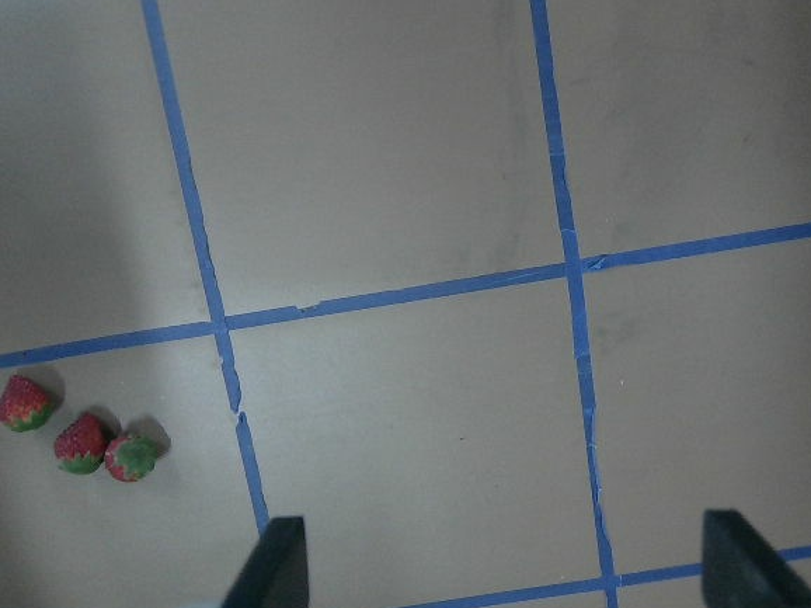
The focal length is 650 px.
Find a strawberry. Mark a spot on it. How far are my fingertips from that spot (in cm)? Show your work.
Where the fingertips would meet: pixel (500, 528), depth ≈ 16.0 cm
Strawberry: pixel (25, 407), depth ≈ 42.9 cm
Forward = object depth - fingertip depth = 42.9 - 16.0 = 26.9 cm
Right of the fingertips ≈ -29.3 cm
Down from the fingertips ≈ 1.7 cm
Distance = √(forward² + right² + down²) = √(26.9² + (-29.3)² + 1.7²) = 39.8 cm
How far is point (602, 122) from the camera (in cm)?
42.4
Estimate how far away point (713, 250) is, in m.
0.44
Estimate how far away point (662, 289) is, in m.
0.45
